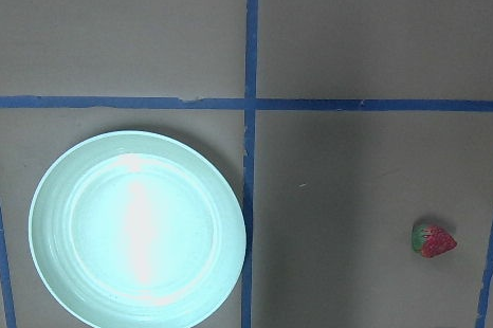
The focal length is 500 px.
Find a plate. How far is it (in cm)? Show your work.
Pixel: (138, 229)
Opposite edges: (29, 234), (244, 234)
Size in pixels = 244 − 29 = 215 px
Physical size ≈ 19.6 cm
Distance = focal length × physical size / size in pixels = 500 × 19.6 / 215 = 45.6 cm
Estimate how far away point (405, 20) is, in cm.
42.0
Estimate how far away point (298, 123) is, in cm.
44.5
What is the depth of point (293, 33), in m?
0.423
